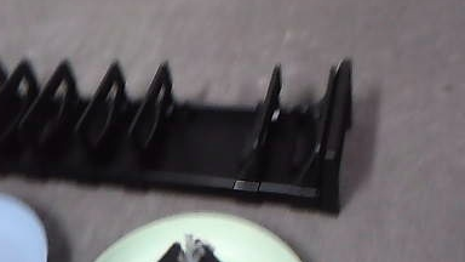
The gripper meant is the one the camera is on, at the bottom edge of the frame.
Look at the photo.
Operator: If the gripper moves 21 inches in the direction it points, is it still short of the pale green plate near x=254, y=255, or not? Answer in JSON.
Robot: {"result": false}
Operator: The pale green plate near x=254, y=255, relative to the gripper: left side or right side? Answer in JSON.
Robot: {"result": "right"}
